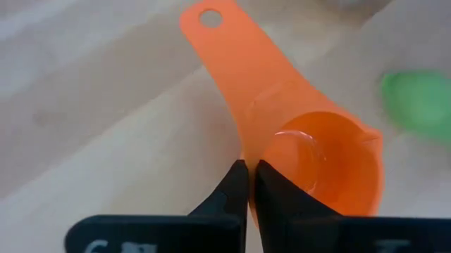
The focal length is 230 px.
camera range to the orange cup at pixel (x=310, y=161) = 137 mm.
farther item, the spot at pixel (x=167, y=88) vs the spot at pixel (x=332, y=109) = The spot at pixel (x=167, y=88).
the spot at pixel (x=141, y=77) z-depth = 151 mm.
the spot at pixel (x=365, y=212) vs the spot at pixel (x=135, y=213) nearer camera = The spot at pixel (x=365, y=212).
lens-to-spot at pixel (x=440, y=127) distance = 195 mm.
